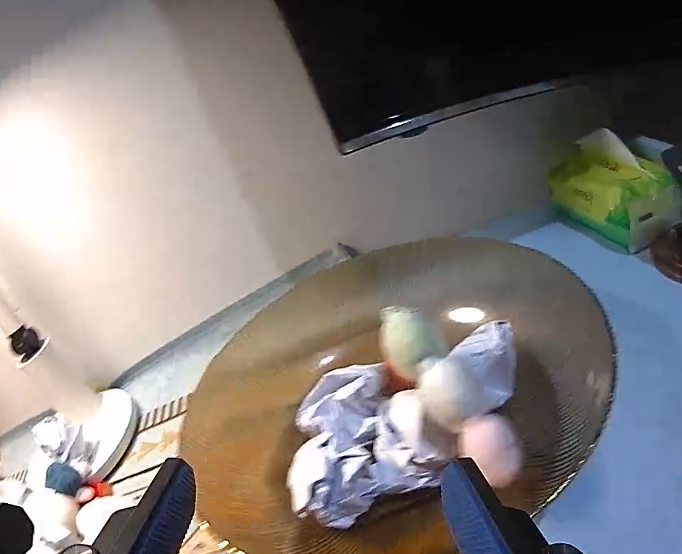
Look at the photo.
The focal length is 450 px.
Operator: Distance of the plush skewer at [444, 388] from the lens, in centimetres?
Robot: It's roughly 21.9 cm from the lens.
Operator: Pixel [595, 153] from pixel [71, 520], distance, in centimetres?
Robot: Somewhere around 62.2 cm.
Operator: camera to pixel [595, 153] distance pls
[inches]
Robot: Looks like 16.5 in.
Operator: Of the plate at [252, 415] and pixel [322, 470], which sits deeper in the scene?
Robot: The plate at [252, 415].
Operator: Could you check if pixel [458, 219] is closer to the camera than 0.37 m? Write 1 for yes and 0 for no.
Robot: 0
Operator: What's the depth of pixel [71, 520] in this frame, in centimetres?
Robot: Depth: 28.6 cm.
